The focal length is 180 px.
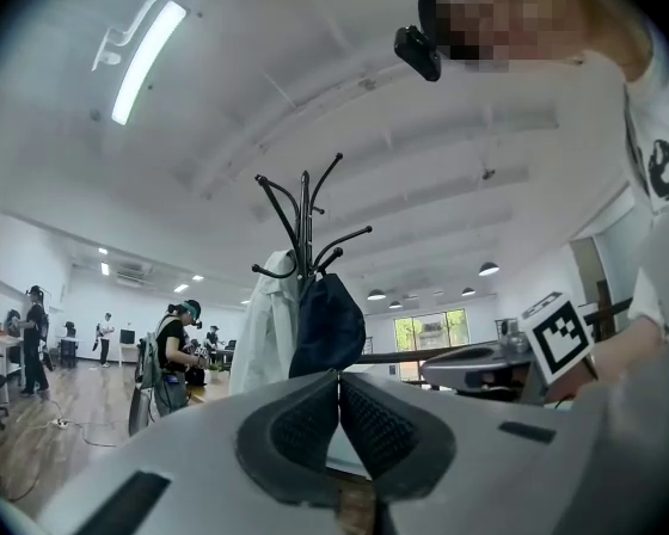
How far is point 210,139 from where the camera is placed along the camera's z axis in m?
1.73

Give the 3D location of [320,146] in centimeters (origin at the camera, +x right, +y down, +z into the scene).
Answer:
(-18.1, -162.1, 217.0)

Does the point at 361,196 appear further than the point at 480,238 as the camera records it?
No

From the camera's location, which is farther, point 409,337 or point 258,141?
point 409,337

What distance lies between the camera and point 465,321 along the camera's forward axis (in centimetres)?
523.2

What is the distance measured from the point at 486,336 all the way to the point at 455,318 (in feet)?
4.28

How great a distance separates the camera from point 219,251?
3261 mm

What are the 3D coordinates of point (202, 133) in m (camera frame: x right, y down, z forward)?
(-1.587, -1.660, 1.624)

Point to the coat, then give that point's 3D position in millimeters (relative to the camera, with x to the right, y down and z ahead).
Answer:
(265, 334), at (-207, 202, 500)

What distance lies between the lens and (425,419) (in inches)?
1.96

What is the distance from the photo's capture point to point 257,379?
0.45 metres

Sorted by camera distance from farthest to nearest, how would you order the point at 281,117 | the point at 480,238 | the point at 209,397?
1. the point at 480,238
2. the point at 281,117
3. the point at 209,397

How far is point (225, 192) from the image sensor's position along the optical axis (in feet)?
8.48

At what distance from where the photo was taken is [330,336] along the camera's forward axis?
334 mm

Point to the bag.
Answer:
[327,323]

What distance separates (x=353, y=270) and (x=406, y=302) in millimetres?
2261

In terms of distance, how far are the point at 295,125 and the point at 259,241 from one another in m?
2.59

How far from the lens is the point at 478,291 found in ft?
18.64

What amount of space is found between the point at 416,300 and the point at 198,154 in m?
6.63
